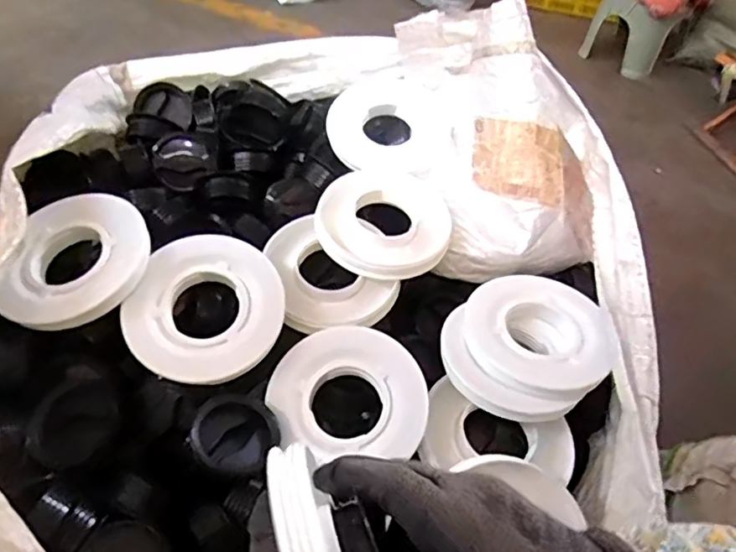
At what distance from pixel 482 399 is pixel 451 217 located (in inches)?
7.51

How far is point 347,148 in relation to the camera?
2.077 feet

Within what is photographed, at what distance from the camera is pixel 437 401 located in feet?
1.64

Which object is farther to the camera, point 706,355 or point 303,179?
point 706,355

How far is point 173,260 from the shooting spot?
0.50 metres

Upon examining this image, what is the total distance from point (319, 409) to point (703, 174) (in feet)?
5.43

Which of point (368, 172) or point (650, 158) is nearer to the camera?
point (368, 172)

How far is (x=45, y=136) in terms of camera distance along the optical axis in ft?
1.71

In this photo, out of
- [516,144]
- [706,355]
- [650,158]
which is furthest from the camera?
[650,158]

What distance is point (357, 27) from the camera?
2.29m

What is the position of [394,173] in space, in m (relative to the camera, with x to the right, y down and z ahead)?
(0.027, -0.108, 0.603)

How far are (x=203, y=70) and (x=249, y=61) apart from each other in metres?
0.06

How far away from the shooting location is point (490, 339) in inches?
19.48

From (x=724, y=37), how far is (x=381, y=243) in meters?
2.26

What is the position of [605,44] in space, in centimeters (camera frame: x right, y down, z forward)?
(101.5, -99.1, 246.2)

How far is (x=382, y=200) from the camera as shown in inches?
22.65

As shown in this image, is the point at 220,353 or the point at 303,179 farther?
the point at 303,179

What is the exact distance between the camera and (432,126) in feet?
2.10

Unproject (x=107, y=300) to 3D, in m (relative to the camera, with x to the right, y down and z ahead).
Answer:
(-0.215, 0.020, 0.475)

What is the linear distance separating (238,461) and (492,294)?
0.26 m

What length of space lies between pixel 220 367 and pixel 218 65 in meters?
0.44

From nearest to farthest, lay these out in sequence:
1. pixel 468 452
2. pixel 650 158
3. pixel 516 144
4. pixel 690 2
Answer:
1. pixel 468 452
2. pixel 516 144
3. pixel 650 158
4. pixel 690 2

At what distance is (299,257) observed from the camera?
0.54m
